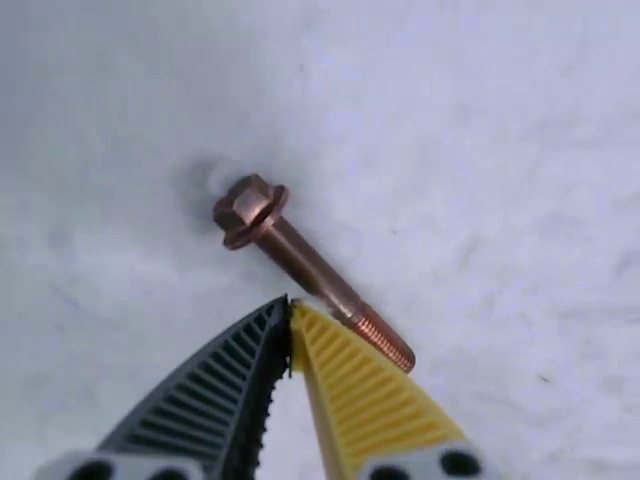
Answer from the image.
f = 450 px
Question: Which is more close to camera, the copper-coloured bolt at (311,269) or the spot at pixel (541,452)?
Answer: the copper-coloured bolt at (311,269)

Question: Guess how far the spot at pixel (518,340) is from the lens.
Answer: 128 mm

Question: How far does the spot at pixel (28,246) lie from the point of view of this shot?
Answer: 116 mm

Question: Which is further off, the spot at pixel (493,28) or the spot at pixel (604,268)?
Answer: the spot at pixel (604,268)

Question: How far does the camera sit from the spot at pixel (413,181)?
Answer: 107 mm

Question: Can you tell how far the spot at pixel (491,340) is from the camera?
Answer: 128 mm

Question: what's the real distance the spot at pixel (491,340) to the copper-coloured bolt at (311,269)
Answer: 56 mm

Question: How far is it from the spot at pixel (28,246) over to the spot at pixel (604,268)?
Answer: 147 mm

